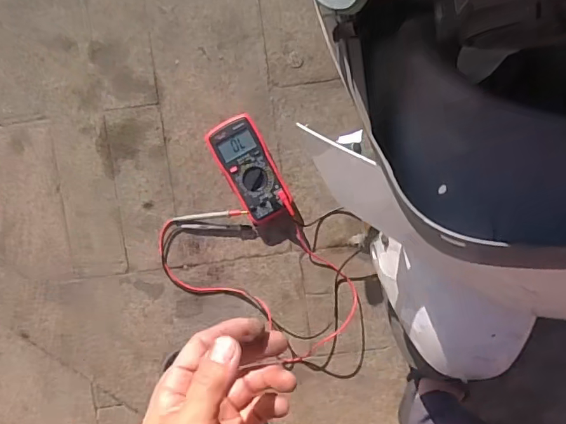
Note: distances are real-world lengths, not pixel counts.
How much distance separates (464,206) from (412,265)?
0.656ft

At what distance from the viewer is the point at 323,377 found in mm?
896

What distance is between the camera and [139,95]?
2.733 ft

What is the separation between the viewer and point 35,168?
858mm

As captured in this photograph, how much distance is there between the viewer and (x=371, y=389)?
0.895 m

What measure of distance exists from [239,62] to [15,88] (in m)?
0.416

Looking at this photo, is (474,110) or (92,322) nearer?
(474,110)

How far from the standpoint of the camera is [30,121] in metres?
0.852

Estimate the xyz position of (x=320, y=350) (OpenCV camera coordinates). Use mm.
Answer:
(69, 259, 883)

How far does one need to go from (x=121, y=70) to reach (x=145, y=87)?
0.054 metres

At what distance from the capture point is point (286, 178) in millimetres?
849

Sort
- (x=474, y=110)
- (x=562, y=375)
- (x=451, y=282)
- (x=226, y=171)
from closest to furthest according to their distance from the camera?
(x=474, y=110) → (x=451, y=282) → (x=226, y=171) → (x=562, y=375)

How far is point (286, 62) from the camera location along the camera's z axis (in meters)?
0.828

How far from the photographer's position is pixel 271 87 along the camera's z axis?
0.834 metres

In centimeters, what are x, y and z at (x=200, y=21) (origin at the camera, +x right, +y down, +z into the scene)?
(-14.5, -33.3, 82.2)

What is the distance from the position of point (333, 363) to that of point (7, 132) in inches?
29.37

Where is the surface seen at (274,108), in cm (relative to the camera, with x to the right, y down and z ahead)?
(-1.5, -18.4, 83.6)

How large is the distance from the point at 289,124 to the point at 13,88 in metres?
0.512

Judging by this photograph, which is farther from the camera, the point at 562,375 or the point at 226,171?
the point at 562,375

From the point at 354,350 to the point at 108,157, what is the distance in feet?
1.892

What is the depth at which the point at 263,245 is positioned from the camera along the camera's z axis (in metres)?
0.861

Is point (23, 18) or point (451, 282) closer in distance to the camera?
point (451, 282)

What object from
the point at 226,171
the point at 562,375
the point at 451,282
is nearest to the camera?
the point at 451,282
